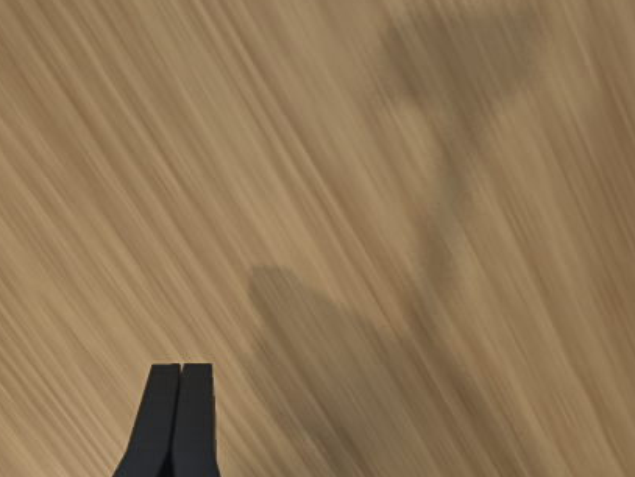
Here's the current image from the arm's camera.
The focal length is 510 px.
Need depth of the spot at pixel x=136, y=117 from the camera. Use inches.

Approximately 8.5 inches.

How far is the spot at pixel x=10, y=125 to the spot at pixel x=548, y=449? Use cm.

Approximately 28.7 centimetres.

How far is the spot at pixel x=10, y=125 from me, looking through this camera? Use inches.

Approximately 8.7 inches.

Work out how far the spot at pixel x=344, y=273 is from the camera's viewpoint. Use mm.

Approximately 227 millimetres.

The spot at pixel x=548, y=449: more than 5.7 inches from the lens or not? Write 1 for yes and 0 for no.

1

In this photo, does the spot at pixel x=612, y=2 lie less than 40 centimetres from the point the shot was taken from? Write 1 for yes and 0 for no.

1

